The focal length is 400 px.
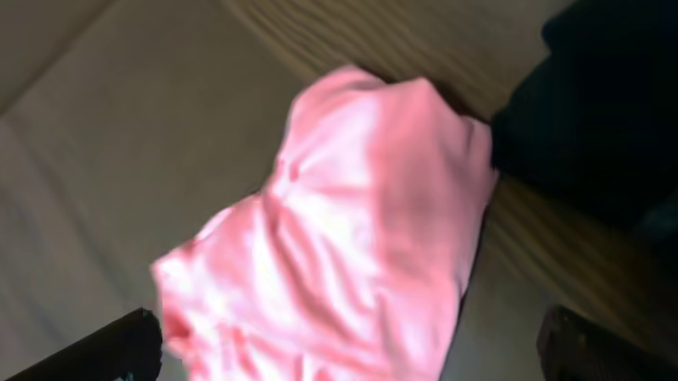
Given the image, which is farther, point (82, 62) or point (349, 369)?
point (82, 62)

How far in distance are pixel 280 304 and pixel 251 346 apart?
0.095 feet

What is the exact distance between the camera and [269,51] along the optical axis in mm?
284

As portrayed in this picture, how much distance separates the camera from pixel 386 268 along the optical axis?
20.4 centimetres

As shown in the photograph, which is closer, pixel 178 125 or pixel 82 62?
pixel 178 125

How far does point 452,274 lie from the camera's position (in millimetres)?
201

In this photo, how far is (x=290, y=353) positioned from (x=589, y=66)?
8.68 inches

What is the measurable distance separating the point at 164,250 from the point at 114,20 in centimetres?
20.4

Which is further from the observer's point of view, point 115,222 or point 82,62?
point 82,62

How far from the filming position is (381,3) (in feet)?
0.89

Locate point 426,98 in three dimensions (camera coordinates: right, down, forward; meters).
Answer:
(0.048, -0.050, 0.214)

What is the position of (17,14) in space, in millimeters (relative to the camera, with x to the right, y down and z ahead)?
(-289, -159, 354)

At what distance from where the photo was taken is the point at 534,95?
0.709 ft

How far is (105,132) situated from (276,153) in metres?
0.14

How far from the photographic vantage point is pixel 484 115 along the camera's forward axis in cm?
23.8

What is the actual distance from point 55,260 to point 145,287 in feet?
0.27

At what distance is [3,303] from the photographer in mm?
293

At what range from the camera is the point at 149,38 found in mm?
314

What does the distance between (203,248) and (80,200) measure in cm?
14.2

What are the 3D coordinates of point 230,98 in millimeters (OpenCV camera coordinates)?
(-78, -66, 284)

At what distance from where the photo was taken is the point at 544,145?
0.21 m

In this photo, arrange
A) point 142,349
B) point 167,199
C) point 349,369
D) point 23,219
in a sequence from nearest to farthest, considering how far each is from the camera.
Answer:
point 142,349 < point 349,369 < point 167,199 < point 23,219

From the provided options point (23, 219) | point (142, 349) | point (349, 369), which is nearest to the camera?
point (142, 349)
